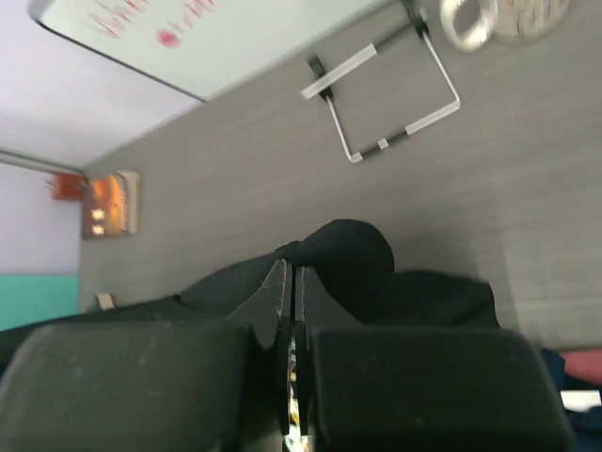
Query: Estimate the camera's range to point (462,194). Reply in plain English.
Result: Looks like 0.415 m.
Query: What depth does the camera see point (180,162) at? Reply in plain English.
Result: I'd estimate 0.705 m.
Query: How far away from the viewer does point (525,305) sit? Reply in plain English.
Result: Depth: 0.368 m.
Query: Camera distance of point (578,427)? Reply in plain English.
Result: 0.283 m.
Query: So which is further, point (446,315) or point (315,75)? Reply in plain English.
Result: point (315,75)
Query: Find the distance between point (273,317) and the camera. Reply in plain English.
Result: 0.088 m, roughly.
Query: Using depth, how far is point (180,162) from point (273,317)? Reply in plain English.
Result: Looks like 0.672 m.
